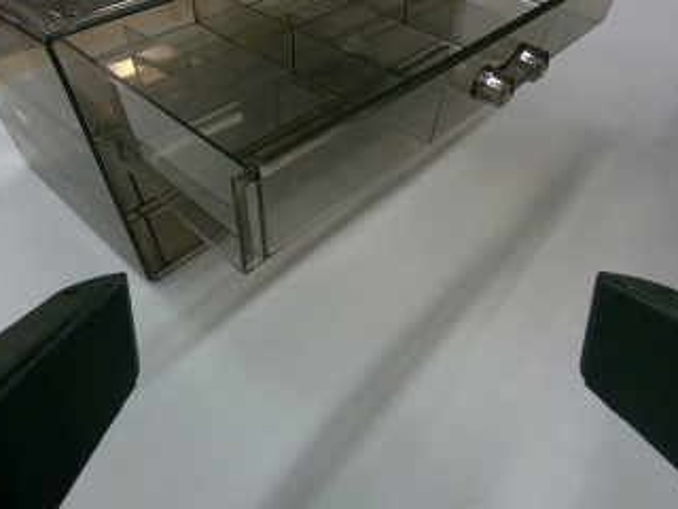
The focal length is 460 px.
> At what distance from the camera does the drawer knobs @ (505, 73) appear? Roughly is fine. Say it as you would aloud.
fifteen centimetres
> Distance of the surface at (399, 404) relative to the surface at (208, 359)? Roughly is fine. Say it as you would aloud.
seven centimetres
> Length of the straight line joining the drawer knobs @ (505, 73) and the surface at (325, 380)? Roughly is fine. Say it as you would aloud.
twelve centimetres
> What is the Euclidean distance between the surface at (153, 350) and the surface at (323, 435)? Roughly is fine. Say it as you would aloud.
seven centimetres
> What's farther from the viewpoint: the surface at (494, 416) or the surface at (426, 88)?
the surface at (494, 416)
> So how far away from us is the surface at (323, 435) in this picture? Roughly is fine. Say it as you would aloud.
fifteen centimetres
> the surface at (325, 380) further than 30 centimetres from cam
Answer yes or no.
no
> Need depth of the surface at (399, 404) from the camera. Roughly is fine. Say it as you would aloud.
sixteen centimetres
